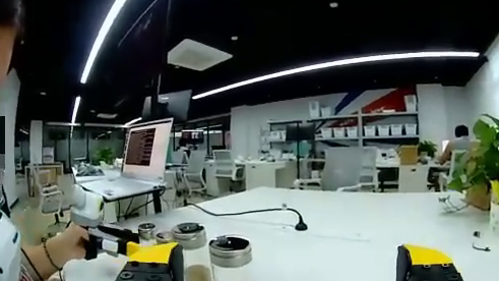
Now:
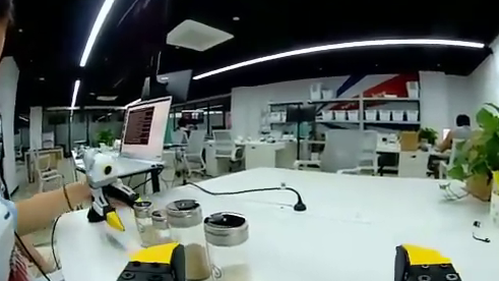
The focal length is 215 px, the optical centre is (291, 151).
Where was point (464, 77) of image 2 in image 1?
[461, 88]
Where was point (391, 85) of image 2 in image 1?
[389, 99]
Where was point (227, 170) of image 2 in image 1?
[227, 190]
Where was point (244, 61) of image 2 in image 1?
[243, 80]
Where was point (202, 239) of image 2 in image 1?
[207, 261]
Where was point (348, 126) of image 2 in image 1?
[347, 143]
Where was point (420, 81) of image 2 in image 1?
[417, 95]
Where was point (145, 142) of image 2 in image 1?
[147, 162]
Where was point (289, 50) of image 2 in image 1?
[287, 68]
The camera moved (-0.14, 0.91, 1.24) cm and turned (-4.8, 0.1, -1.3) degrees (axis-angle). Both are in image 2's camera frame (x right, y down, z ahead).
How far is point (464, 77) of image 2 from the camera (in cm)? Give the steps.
In image 1: (461, 88)
Lens distortion: too large to triangulate
Depth ~ 375.8 cm
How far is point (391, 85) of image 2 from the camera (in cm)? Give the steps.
In image 1: (389, 99)
Lens distortion: too large to triangulate
Depth ~ 468.2 cm
